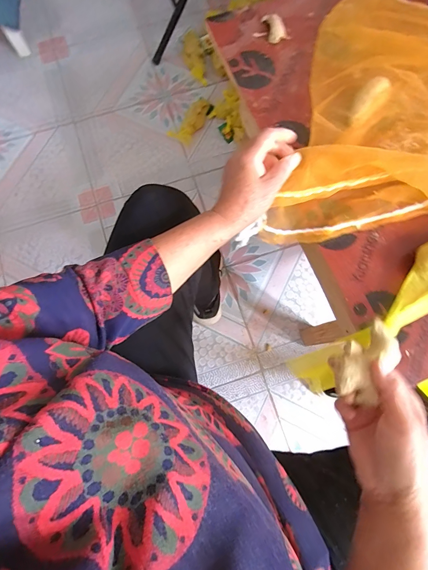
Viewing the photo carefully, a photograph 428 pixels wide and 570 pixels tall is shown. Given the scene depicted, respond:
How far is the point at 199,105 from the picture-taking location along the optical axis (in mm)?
990

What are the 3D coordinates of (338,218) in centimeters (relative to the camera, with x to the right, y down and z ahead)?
(16.4, -8.7, 40.7)

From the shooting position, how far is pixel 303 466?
0.42 metres

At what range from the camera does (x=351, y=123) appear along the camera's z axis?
42.7 cm

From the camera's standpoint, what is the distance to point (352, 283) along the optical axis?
1.299 ft

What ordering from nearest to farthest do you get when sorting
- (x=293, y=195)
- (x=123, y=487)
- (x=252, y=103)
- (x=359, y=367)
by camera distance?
(x=123, y=487)
(x=359, y=367)
(x=293, y=195)
(x=252, y=103)

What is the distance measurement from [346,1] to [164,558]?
2.343ft

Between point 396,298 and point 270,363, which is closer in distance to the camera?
point 396,298

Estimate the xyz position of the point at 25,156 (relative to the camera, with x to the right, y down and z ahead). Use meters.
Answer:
(-0.583, -0.398, 0.957)

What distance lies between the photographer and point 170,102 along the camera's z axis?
3.321ft

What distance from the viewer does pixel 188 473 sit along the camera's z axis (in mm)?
197

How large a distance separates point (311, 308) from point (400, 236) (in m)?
0.47

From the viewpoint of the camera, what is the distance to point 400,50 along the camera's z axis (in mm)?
462

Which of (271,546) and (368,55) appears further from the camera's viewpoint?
(368,55)

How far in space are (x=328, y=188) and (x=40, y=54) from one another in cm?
124.6

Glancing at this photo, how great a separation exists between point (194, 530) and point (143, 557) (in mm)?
32

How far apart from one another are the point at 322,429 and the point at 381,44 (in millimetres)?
802

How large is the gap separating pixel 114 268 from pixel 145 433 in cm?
19.5

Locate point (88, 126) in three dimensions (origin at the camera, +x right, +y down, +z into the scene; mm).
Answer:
(-410, -520, 1011)

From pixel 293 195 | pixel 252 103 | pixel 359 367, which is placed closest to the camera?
pixel 359 367

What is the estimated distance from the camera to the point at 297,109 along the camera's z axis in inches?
18.03

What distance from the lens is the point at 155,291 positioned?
0.35 meters

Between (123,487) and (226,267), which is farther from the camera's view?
(226,267)
